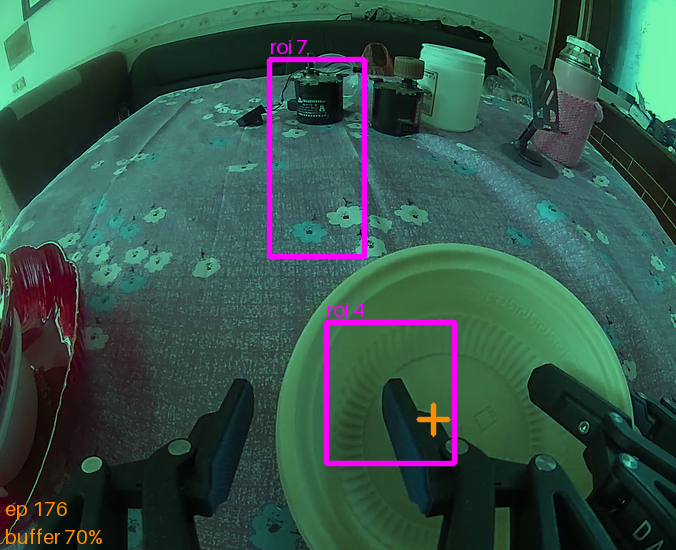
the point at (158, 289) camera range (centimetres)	17.2
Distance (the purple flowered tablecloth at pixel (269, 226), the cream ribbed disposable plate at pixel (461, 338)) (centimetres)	14.3
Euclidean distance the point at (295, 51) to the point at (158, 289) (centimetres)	135.9
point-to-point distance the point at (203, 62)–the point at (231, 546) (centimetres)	161.3
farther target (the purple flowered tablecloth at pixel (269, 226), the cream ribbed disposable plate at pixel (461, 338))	purple flowered tablecloth
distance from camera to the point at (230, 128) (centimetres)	34.2
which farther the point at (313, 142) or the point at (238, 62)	point at (238, 62)
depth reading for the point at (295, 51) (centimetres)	110.1
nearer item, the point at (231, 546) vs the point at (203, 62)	point at (231, 546)
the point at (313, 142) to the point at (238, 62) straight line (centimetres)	123.5
